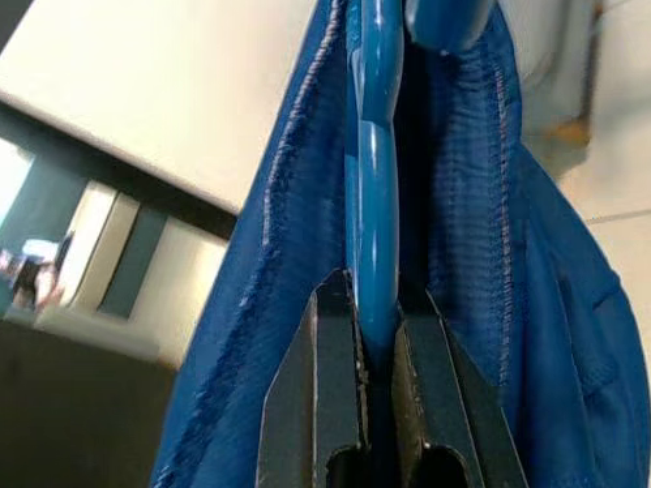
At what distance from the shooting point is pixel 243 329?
104mm

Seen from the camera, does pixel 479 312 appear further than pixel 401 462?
Yes

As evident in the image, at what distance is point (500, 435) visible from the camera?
7.2cm

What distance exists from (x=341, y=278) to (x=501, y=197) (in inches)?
1.70

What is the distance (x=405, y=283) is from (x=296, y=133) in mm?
40

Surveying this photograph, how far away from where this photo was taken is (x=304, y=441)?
0.228 feet

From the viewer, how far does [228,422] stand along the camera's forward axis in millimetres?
103

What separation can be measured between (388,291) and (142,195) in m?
1.026

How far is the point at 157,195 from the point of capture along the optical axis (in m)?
1.033

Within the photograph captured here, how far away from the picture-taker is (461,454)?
0.214 ft

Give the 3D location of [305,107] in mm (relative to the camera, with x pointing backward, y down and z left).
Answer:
(-111, -29, 4)

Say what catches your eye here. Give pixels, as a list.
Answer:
- blue hanger [376,103]

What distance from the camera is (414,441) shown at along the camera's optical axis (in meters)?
0.071

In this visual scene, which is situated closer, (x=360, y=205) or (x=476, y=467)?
(x=476, y=467)

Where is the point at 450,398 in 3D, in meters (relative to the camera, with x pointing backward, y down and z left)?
(-0.073, 0.021, -0.017)

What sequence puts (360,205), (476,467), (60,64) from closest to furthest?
(476,467)
(360,205)
(60,64)

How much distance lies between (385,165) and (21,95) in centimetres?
97.4

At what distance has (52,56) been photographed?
2.982ft
